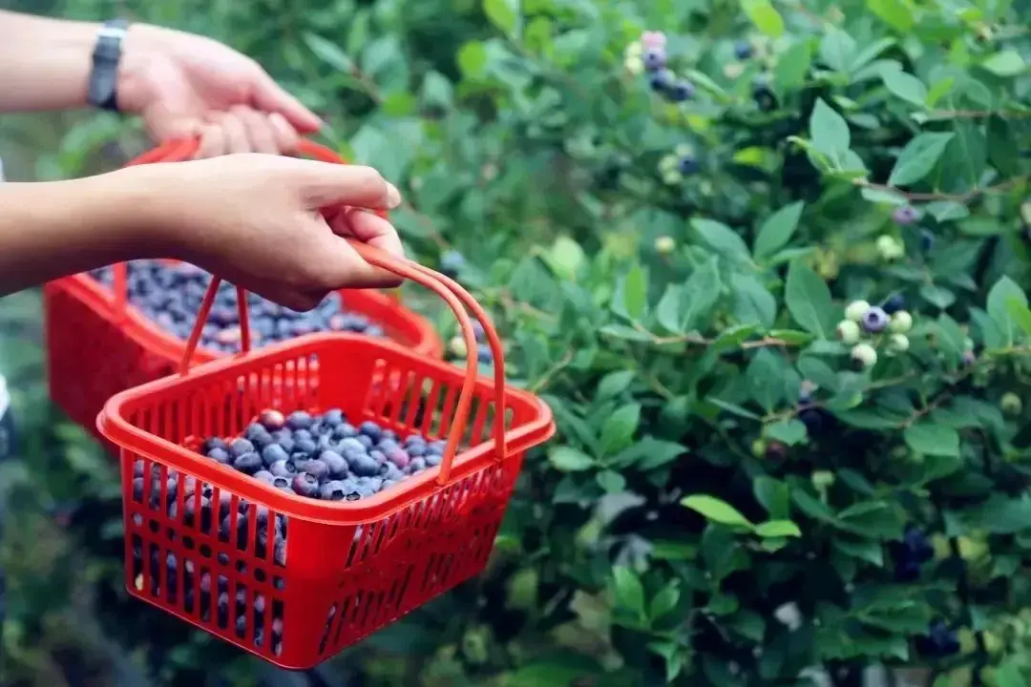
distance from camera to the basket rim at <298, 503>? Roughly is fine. 77 cm
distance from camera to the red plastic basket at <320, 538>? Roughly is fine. 77 cm
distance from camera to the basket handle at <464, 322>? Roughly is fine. 79 cm
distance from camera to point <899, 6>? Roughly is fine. 106 cm
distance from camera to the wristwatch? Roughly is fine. 105 cm
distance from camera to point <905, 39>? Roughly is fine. 108 cm
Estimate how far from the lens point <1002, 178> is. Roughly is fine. 104 cm
